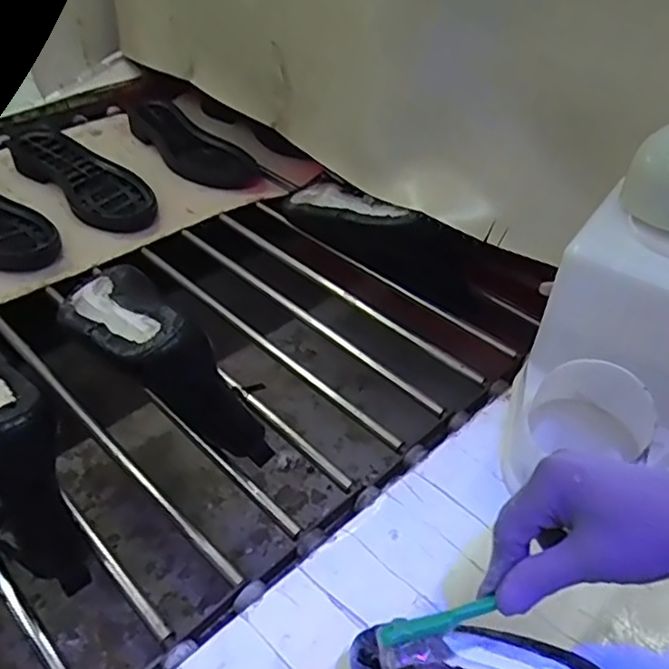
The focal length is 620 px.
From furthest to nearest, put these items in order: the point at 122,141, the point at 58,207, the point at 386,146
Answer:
1. the point at 122,141
2. the point at 58,207
3. the point at 386,146

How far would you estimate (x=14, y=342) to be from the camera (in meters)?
0.637

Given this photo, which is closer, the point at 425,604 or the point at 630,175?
the point at 425,604

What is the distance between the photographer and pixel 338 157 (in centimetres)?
67.5

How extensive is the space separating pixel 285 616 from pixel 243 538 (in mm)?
257

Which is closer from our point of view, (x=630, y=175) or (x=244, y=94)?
(x=630, y=175)

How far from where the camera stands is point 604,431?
46.8 cm

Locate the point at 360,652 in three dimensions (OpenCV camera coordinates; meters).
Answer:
(0.015, 0.177, 0.349)

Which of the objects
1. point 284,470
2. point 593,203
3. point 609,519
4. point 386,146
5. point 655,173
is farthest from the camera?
point 284,470

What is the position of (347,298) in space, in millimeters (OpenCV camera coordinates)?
(15, -40, 695)

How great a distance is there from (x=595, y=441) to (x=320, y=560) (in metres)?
0.221

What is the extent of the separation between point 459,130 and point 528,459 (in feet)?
1.065

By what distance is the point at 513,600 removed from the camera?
334mm

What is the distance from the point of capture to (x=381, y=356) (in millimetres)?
684

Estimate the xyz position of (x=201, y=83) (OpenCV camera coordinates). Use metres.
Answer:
(-0.198, -0.374, 0.925)

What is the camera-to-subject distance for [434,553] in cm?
43.5

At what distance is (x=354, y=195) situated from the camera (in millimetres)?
696

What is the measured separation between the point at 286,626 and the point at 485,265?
0.383 metres

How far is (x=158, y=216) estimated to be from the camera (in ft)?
2.637

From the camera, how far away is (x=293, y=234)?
0.791 meters

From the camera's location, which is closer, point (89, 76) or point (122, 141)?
point (122, 141)

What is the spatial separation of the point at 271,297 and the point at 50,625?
0.381m

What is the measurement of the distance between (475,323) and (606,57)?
30.4 centimetres
